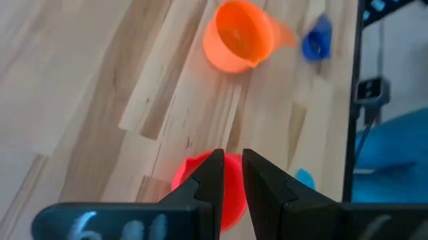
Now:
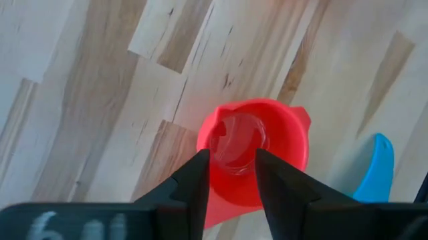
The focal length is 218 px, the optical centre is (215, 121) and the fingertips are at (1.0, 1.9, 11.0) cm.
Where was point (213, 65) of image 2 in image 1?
[178, 132]
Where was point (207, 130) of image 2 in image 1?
[178, 179]
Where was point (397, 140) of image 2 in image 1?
[314, 172]
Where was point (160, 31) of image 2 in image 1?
[140, 113]
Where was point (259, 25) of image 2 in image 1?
[206, 105]
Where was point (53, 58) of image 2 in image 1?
[62, 137]
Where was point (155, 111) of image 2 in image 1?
[138, 169]
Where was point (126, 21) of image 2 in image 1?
[117, 107]
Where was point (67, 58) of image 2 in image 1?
[73, 136]
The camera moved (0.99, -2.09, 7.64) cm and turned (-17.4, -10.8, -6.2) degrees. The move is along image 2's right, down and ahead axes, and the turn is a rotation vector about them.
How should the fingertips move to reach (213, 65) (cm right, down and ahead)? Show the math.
In image 1: (178, 132)
Lens distortion: small
Corrected for the turn = (178, 132) rotated by (17.4, 10.8, 6.2) degrees = (222, 63)
Disparity in x = 222 - 213 = 9 px, too small to triangulate
Depth by eye ~ 18.2 cm
Right of the camera = (x - centre x) * depth / focal length = (213 - 215) * 18.2 / 218 = -0.2 cm
Down from the camera = (y - centre y) * depth / focal length = (65 - 121) * 18.2 / 218 = -4.7 cm
From the fingertips = (right, down, depth) - fingertips = (-0.2, -4.7, 18.2) - (1.0, 1.9, 11.0) = (-1.2, -6.6, 7.2) cm
If I closed now, would that point be between the fingertips? no
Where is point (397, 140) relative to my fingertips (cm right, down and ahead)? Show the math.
In image 1: (314, 172)
Lens distortion: small
Corrected for the turn = (314, 172) rotated by (17.4, 10.8, 6.2) degrees = (361, 120)
Disparity in x = 361 - 397 = -36 px
Pixels from centre = 361 - 215 = 146 px
Depth = (focal length * move right - pixels from centre * move ahead) / disparity = (218 * 0.99 - 146 * 7.64) / (-36) = (215.82 - 1115.44) / (-36) = -899.62 / (-36) = 25.0 cm
Right of the camera ~ 21.2 cm
Down from the camera ~ 2.2 cm
From the fingertips = (right, down, depth) - fingertips = (21.2, 2.2, 25.0) - (1.0, 1.9, 11.0) = (20.2, 0.3, 14.0) cm
If I closed now, would that point be between the fingertips? no
